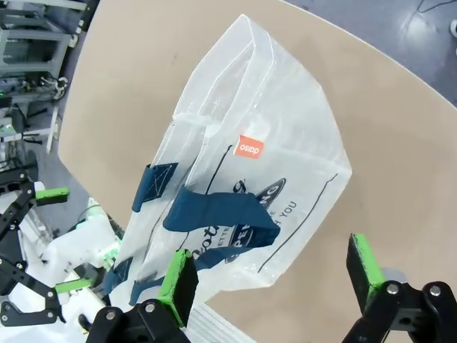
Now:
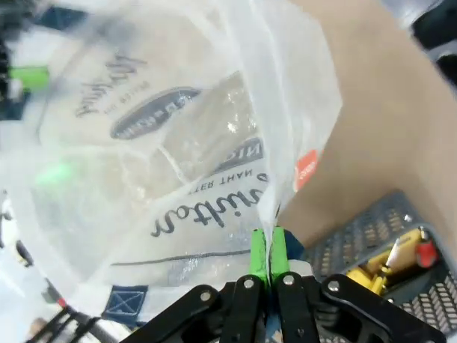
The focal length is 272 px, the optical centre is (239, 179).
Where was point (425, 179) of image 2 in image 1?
[442, 189]
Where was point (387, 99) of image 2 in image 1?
[389, 127]
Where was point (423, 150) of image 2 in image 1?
[434, 163]
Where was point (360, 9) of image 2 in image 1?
[345, 53]
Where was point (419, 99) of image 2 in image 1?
[418, 118]
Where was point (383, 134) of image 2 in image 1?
[393, 160]
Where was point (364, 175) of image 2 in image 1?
[386, 201]
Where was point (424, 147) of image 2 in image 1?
[434, 160]
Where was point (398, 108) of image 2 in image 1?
[401, 133]
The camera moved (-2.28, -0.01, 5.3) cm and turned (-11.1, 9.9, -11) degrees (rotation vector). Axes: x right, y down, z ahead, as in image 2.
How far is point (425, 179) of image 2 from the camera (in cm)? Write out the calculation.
Match in image 1: (442, 189)
Lens distortion: too large to triangulate
Estimated depth ≈ 32.9 cm
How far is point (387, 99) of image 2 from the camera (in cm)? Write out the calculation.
Match in image 1: (389, 127)
Lens distortion: too large to triangulate
Estimated depth ≈ 31.5 cm
